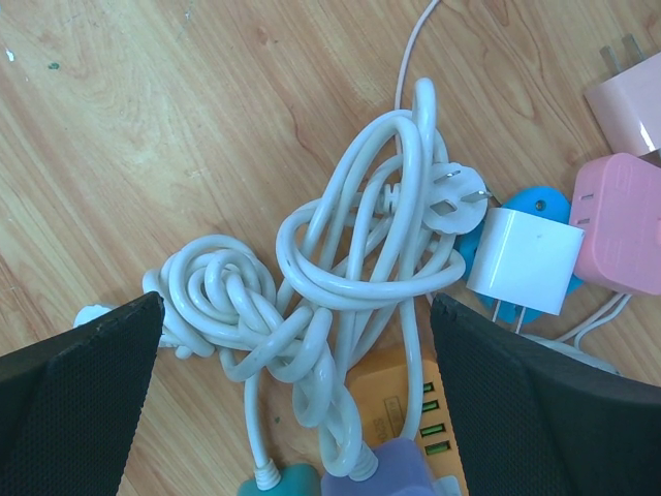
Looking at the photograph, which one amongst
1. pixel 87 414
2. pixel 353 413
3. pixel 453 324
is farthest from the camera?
pixel 353 413

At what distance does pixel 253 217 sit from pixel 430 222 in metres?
0.099

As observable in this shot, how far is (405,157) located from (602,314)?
6.29 inches

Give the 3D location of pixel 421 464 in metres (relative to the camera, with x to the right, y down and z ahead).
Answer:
(0.039, 0.092, 0.190)

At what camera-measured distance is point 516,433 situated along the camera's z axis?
0.288 ft

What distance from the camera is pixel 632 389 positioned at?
0.240 ft

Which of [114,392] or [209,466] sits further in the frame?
[209,466]

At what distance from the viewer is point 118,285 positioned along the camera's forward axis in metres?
0.247

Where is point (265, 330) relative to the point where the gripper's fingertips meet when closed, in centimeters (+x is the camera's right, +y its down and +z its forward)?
(-1.6, 1.6, 4.0)

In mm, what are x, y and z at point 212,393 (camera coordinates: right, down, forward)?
(-68, 83, 252)

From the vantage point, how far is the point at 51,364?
85 mm

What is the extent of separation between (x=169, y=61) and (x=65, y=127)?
7.0 centimetres

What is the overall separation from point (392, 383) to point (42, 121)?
237 millimetres

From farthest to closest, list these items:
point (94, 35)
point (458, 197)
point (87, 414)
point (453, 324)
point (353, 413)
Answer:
point (94, 35) → point (458, 197) → point (353, 413) → point (453, 324) → point (87, 414)

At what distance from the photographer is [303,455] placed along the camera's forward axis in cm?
25.5

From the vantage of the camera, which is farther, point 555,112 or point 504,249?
point 555,112

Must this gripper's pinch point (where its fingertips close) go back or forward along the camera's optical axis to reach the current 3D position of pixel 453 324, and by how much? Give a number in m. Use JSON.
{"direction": "back", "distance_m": 0.024}

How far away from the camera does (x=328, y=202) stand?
0.210 meters

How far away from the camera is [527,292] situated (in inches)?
8.16

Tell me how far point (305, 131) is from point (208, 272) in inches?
3.92

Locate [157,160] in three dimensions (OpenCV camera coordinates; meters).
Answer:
(-0.097, -0.049, 0.244)

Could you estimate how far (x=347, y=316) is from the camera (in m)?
0.198

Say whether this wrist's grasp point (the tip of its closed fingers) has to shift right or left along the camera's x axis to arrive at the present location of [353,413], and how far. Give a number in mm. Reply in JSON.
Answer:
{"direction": "right", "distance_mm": 21}

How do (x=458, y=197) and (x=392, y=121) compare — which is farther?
(x=458, y=197)

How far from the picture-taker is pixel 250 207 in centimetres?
24.6

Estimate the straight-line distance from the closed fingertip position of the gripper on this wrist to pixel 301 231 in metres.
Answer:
0.084

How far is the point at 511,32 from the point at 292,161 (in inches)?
5.45
